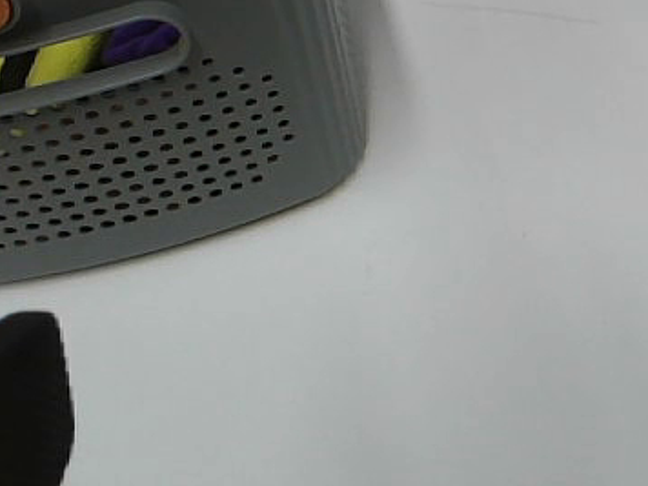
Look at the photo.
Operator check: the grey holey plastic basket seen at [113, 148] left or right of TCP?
Left, judging by the image.
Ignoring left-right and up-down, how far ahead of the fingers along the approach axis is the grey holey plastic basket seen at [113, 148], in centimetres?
24.3 cm ahead.
